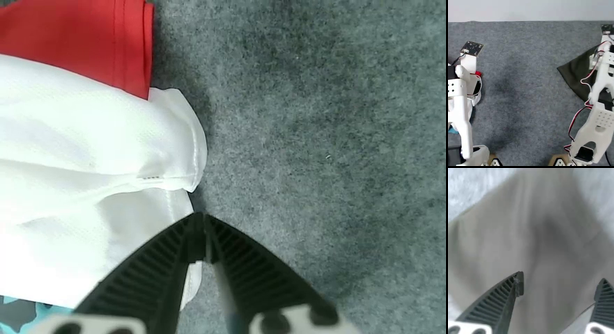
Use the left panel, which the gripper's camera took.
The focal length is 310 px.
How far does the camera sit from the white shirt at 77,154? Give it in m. 0.147
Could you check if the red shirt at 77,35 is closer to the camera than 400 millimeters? Yes.
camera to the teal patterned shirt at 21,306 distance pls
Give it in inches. 7.5
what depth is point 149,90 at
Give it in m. 0.196
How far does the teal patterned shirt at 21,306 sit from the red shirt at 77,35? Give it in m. 0.165
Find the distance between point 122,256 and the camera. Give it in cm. 16.9
